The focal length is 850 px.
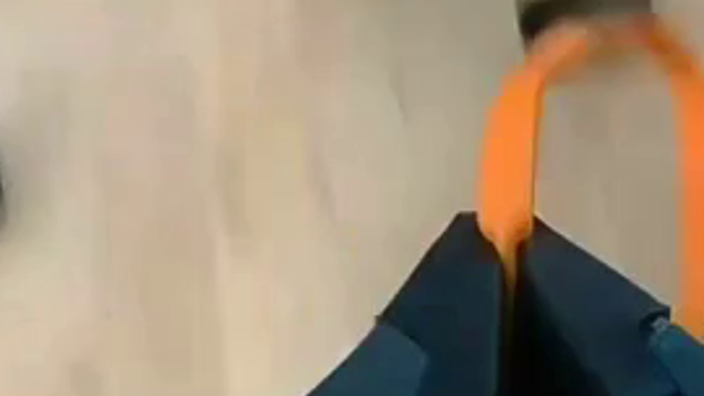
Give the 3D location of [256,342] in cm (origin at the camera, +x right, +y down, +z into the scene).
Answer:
(-3.2, 4.9, 30.1)

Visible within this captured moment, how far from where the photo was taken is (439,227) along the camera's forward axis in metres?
0.299

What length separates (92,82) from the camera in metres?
0.390

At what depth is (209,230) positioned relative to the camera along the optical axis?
0.330 m

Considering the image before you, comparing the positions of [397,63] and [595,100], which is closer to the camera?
[595,100]

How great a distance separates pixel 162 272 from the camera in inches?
12.90

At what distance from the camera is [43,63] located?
1.334 feet

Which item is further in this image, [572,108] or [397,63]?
[397,63]

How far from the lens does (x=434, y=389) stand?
6.3cm

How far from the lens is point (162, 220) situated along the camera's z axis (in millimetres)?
339

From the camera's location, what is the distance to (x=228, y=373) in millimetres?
298

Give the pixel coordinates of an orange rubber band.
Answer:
(608, 134)

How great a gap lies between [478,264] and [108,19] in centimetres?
35.7

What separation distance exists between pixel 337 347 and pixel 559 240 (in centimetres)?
20.4

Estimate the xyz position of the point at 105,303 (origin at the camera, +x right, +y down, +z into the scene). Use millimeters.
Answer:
(-91, 39, 329)

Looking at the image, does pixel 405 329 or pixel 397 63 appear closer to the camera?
pixel 405 329

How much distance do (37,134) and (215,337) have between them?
0.141 meters
